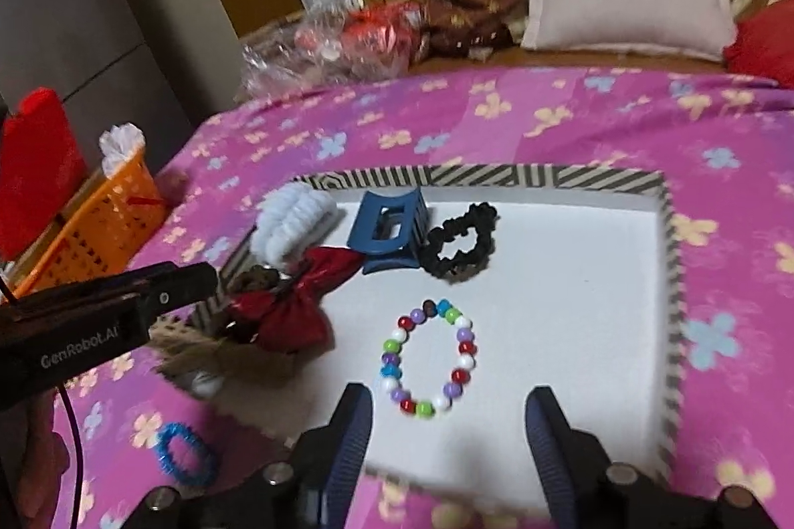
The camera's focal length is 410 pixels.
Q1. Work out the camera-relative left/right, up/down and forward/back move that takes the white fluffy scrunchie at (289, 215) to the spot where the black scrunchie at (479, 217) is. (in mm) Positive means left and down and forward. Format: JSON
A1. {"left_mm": -155, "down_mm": 10, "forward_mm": -25}

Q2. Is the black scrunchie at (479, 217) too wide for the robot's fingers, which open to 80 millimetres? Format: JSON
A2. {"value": false}

